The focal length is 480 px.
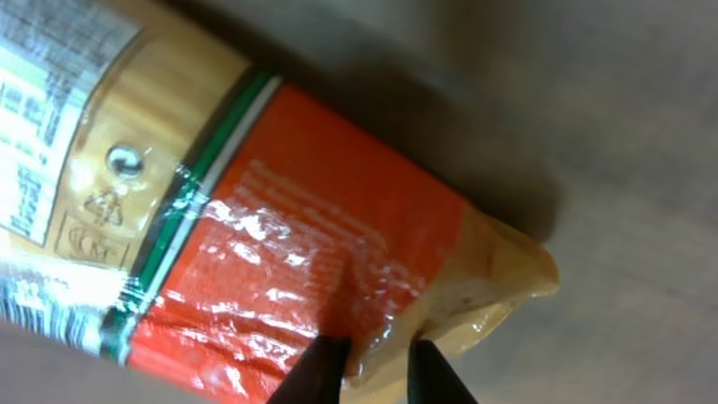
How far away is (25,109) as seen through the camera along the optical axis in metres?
0.075

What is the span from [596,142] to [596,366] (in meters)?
0.071

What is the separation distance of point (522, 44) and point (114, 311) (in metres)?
0.089

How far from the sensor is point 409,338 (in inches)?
3.41

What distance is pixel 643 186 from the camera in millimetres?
95

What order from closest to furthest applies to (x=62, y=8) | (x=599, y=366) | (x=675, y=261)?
1. (x=62, y=8)
2. (x=675, y=261)
3. (x=599, y=366)

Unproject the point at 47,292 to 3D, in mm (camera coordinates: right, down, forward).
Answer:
(-58, 17, 92)

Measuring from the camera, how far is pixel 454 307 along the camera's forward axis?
0.285ft

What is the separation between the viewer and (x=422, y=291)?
0.083m

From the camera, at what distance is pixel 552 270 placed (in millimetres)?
94

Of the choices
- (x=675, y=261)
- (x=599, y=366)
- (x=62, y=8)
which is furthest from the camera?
(x=599, y=366)

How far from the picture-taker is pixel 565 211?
10.2 centimetres

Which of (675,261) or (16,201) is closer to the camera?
(16,201)

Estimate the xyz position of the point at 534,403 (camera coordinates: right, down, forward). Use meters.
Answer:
(0.053, 0.060, 0.142)

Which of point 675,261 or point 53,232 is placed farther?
point 675,261

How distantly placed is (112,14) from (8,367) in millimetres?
154

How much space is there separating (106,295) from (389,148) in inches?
2.31

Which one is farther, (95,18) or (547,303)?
(547,303)

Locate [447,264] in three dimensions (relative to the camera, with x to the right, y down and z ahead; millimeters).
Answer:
(16, 11, 84)

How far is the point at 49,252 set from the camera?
87 mm

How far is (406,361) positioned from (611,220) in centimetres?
5.4

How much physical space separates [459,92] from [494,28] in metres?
0.013

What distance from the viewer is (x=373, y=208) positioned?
0.266ft
